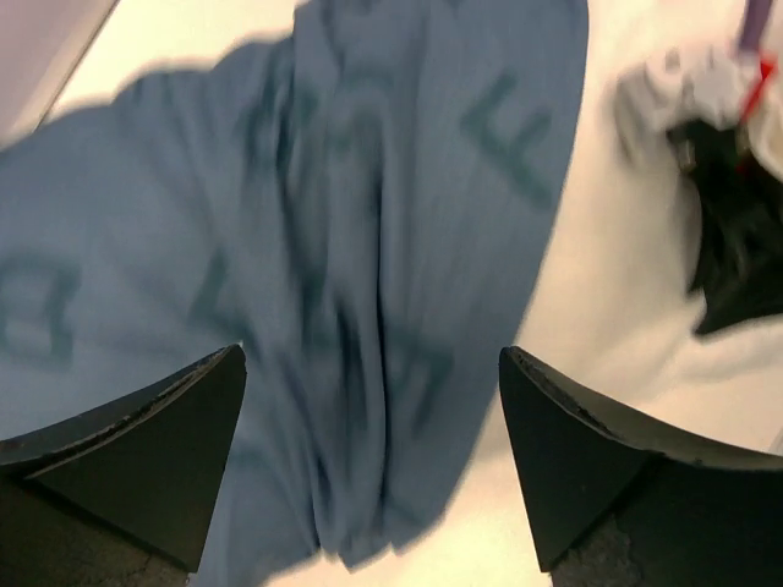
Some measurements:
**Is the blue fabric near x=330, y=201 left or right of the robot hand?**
left

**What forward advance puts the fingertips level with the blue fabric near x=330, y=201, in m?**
0.077 m

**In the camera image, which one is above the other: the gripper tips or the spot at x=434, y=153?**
the spot at x=434, y=153

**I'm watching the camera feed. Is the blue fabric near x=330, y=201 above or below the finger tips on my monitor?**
above

